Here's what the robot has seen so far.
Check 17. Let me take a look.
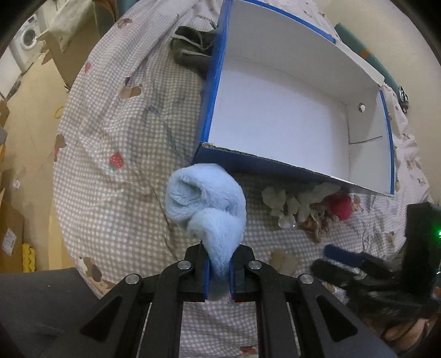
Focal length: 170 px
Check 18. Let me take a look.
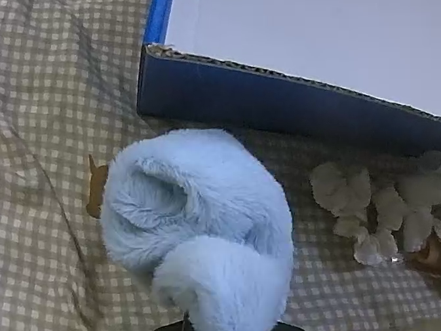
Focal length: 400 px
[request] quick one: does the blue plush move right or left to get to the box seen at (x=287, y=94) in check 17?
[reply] right
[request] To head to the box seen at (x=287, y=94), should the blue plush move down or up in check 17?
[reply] up
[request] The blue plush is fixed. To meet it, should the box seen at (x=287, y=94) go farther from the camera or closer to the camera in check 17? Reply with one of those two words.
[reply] closer
